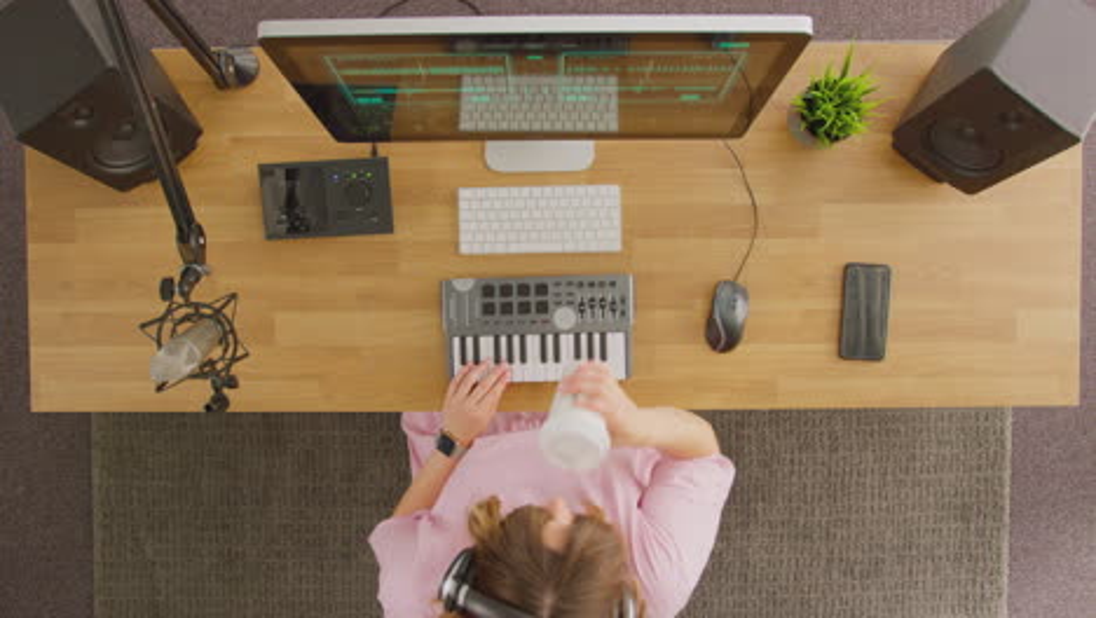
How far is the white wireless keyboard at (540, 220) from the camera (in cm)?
137.7
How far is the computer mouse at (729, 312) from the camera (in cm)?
135.5
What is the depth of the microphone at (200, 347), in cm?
100.5
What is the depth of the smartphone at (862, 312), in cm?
137.4
